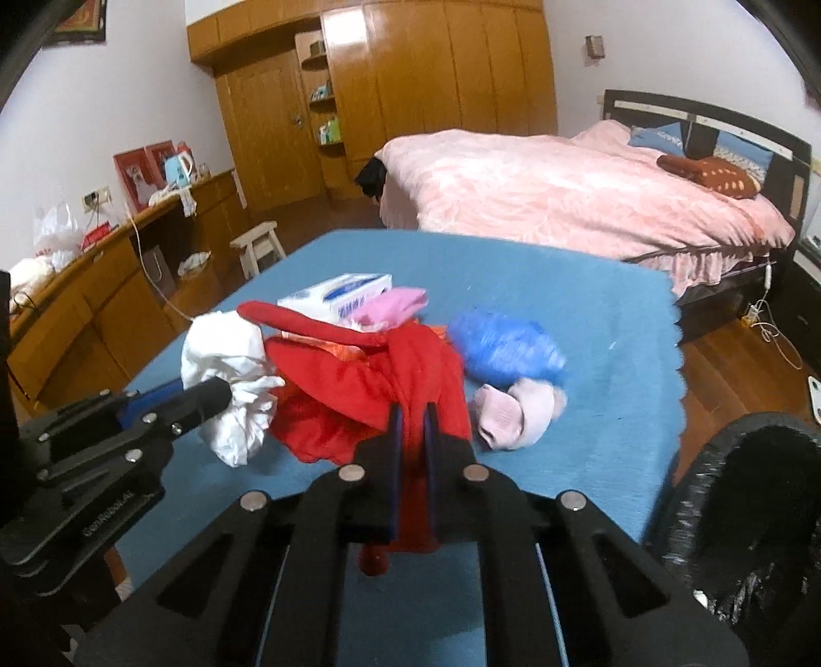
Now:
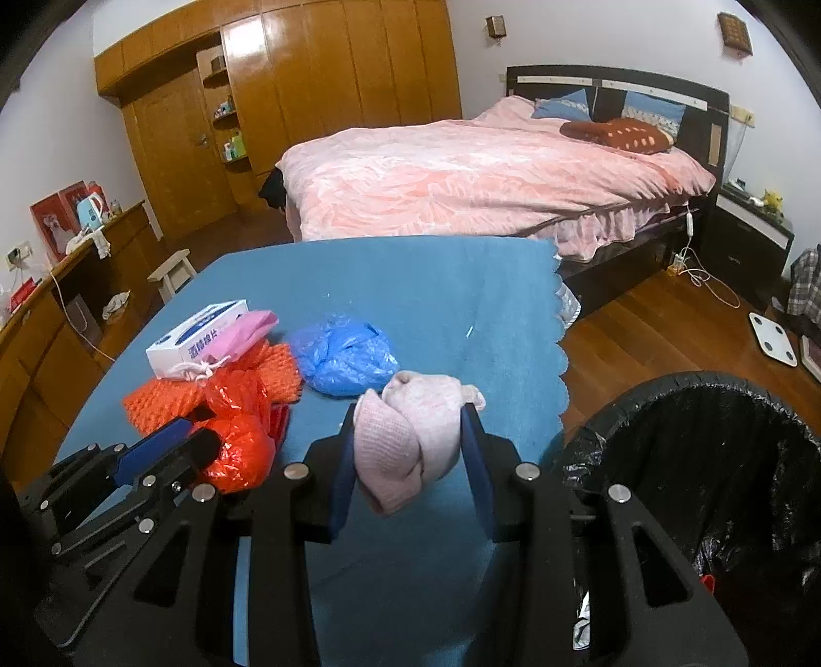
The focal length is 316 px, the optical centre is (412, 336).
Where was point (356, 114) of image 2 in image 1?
[455, 116]
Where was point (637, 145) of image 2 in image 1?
[728, 188]
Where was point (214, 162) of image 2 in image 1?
[307, 143]
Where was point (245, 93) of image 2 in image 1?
[345, 79]
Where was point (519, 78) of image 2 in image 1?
[616, 102]
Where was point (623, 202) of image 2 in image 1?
[715, 246]
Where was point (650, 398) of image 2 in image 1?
[754, 429]
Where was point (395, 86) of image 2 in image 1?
[495, 94]
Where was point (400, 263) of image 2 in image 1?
[537, 270]
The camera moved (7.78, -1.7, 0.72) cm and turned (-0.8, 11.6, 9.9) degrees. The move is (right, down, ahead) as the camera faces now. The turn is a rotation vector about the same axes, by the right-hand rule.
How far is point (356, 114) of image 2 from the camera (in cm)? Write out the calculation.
In image 1: (455, 116)
Lens distortion: too large to triangulate
Depth by eye ≈ 244.8 cm
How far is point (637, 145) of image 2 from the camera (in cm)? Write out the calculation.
In image 1: (728, 188)
Lens distortion: too large to triangulate
Depth by eye ≈ 95.3 cm
